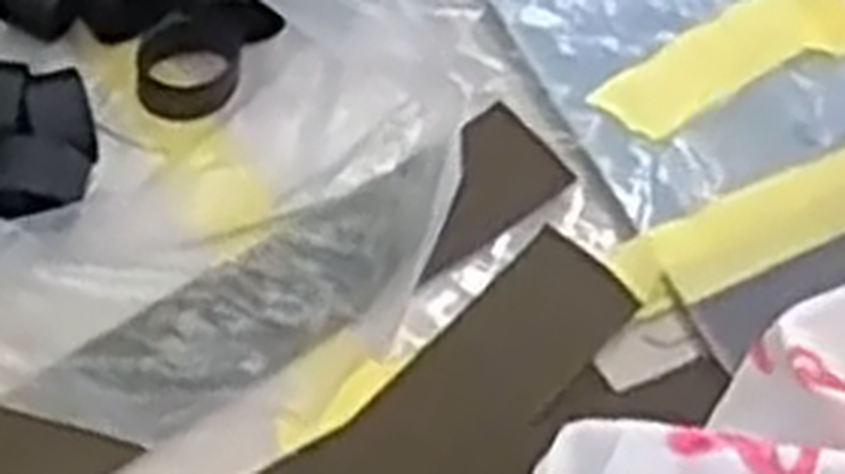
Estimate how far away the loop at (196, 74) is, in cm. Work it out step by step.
Edge pixels: (190, 13), (190, 121)
Actual span ≈ 3.2 cm
Span in pixels = 121 − 13 = 108 px
Focal length ≈ 1720 px
Distance = focal length × actual span ÷ span in pixels = 1720 × 3.2 ÷ 108 = 51.0 cm
